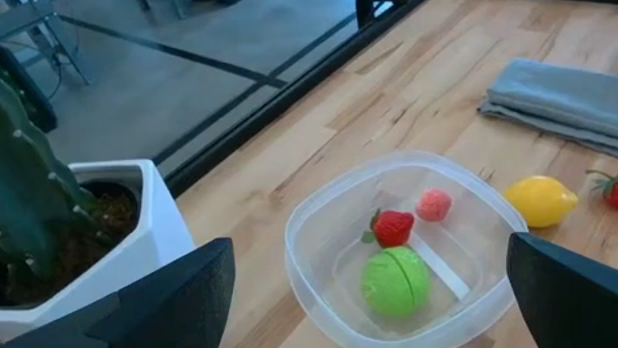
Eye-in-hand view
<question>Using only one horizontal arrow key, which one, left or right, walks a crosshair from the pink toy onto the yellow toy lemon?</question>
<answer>right</answer>
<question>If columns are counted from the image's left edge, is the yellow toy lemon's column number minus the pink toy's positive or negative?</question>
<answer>positive</answer>
